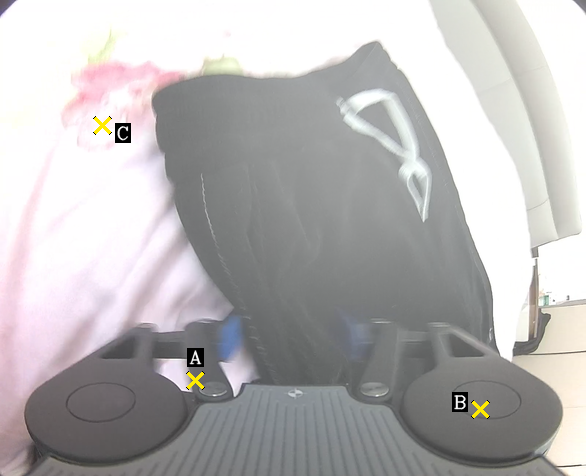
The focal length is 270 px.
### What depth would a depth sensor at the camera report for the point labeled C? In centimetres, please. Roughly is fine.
approx. 10 cm

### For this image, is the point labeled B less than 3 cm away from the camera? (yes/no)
no

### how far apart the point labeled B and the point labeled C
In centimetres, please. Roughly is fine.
approx. 17 cm

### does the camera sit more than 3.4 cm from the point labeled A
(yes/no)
yes

